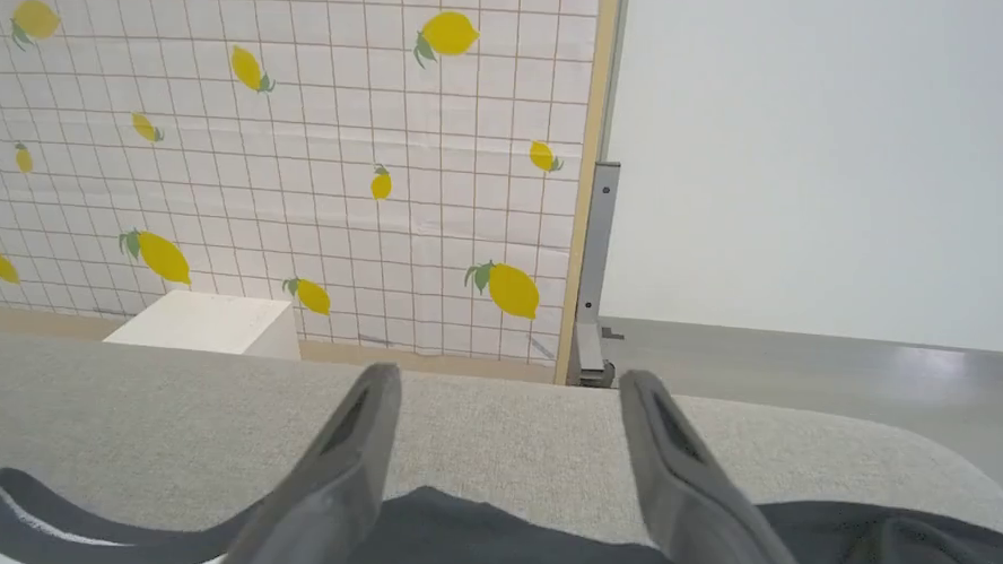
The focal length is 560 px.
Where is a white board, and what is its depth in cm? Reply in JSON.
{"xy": [914, 114], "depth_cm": 83.1}
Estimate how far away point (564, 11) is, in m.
0.679
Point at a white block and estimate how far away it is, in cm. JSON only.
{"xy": [191, 320], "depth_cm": 88.6}
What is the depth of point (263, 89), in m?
0.771
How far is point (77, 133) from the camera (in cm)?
83.9
